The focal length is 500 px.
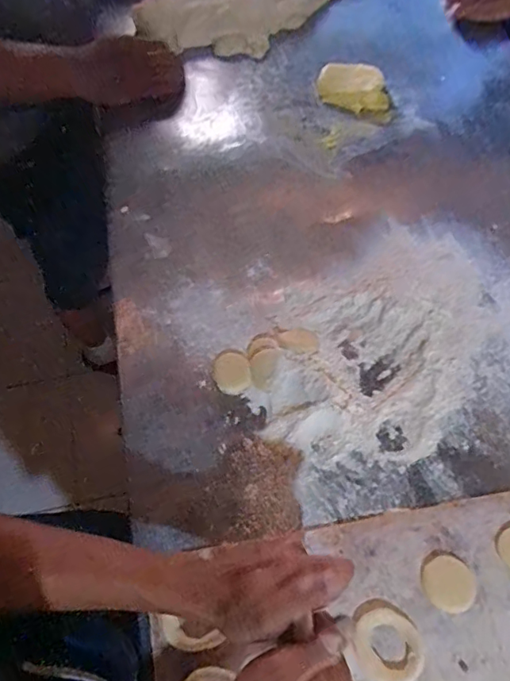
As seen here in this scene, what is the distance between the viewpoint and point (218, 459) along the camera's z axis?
1.728ft

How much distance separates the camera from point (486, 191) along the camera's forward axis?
69.3 cm

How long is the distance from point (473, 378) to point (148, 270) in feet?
1.336

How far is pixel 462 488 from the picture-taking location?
0.519 metres

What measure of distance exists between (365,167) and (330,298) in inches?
8.40

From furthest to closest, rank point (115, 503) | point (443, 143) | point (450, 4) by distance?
point (450, 4)
point (443, 143)
point (115, 503)

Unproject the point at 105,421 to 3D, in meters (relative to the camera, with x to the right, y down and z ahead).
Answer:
(-0.161, 0.089, 0.531)

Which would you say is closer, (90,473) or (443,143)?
(90,473)

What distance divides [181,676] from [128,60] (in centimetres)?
80.2

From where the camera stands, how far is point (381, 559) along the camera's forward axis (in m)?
0.479

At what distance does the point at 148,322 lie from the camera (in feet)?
1.955

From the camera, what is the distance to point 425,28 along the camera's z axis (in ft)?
2.830

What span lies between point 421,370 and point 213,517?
0.278 meters

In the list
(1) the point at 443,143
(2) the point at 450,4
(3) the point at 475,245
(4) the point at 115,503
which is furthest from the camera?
(2) the point at 450,4

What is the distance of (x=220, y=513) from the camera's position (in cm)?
50.1

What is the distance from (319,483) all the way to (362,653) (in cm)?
15.7

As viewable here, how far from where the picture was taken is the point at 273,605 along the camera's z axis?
343mm

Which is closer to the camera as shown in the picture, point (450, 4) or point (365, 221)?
point (365, 221)

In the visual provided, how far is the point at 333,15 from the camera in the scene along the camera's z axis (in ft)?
2.803

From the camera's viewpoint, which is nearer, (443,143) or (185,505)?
(185,505)

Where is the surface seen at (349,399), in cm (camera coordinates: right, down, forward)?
(10.1, 6.6, 54.7)

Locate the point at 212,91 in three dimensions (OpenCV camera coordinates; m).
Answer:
(-0.067, -0.371, 0.785)

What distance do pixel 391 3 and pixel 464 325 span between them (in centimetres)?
60.6
